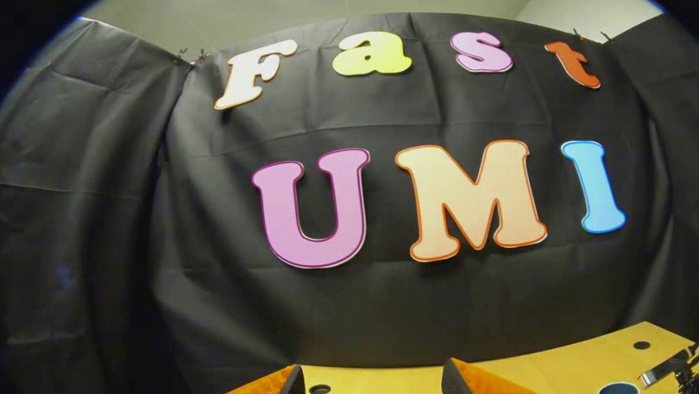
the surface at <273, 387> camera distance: 9.6 cm
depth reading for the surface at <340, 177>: 64.9 cm
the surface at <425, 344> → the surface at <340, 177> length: 50.6 cm
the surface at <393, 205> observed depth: 62.5 cm
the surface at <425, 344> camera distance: 56.4 cm
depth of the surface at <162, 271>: 69.8 cm
